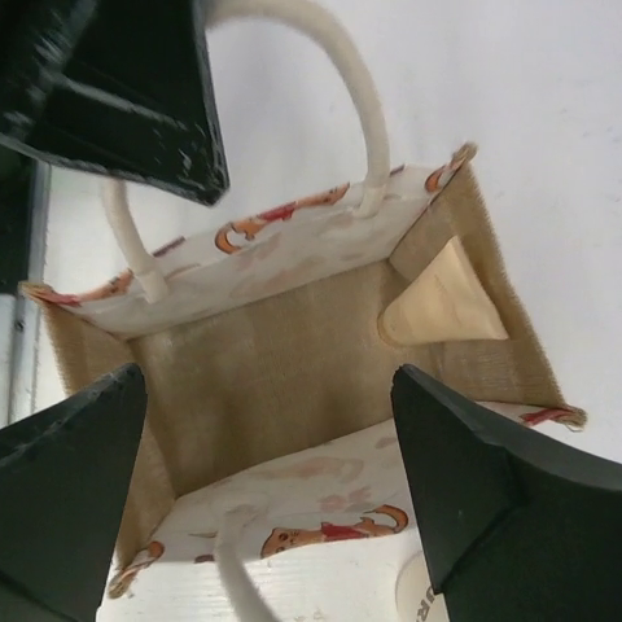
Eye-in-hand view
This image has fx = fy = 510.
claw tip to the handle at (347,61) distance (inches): 4.4
